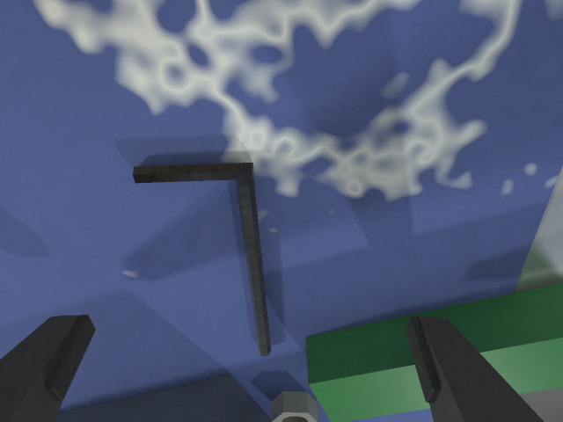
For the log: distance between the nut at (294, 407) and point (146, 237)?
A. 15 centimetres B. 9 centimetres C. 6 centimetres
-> B
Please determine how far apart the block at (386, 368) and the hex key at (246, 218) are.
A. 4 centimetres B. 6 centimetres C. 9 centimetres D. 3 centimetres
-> B
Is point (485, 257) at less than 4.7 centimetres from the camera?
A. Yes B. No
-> B
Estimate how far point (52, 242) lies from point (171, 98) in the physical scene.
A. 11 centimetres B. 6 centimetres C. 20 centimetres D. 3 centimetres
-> B
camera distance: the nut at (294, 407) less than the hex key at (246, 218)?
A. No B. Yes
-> A
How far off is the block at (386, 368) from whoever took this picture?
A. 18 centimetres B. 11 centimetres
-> B
